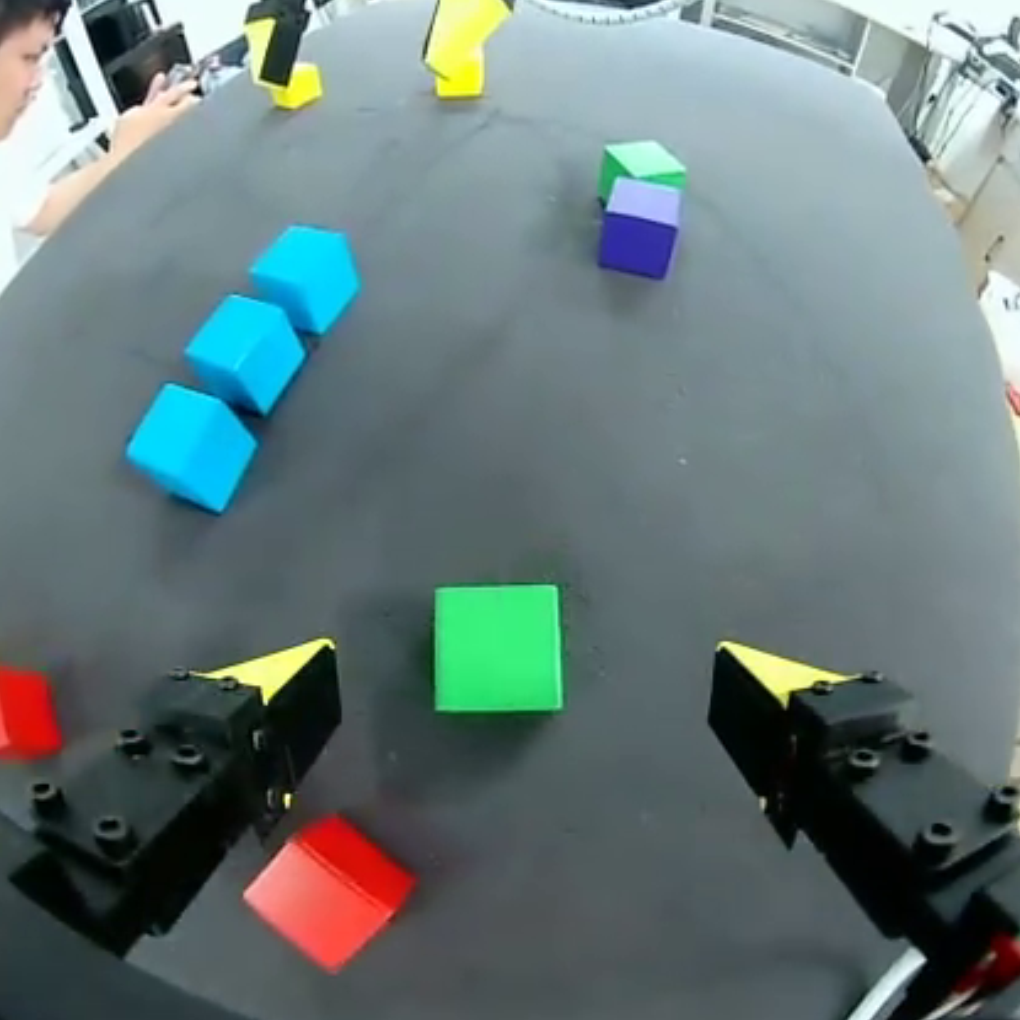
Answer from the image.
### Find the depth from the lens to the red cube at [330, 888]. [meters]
0.087 meters

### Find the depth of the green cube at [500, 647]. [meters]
0.117 meters

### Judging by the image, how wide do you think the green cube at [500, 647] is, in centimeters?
3.0 centimeters

